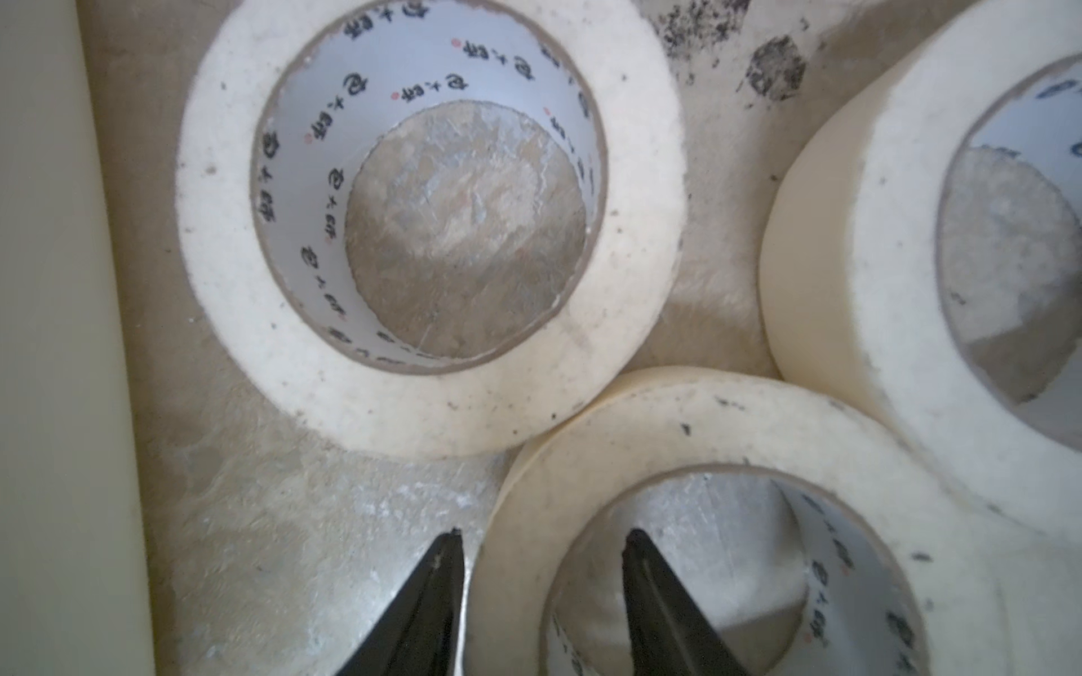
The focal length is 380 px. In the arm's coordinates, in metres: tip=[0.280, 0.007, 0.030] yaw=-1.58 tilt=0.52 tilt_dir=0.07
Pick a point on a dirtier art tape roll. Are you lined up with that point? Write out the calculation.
Dirtier art tape roll: at (313, 76)
Where the gripper would land: (540, 553)
Error right in the image ~ -0.053 m
Error up in the image ~ 0.107 m
Image right, in the arm's axes = (cos(yaw), sin(yaw)) = (cos(-1.58), sin(-1.58)) = (-0.009, -1.000)
Image up, in the arm's axes = (-sin(yaw), cos(yaw)) = (1.000, -0.009)
Move = error right * image right + error up * image up = -0.053 * (-0.009, -1.000) + 0.107 * (1.000, -0.009) = (0.107, 0.052) m
Target = tip + move = (0.280, 0.007) + (0.107, 0.052) = (0.387, 0.059) m
Distance to move = sqrt(0.107**2 + 0.052**2) = 0.119 m
Lined up (within 0.02 m)? 0.119 >= 0.02, so no
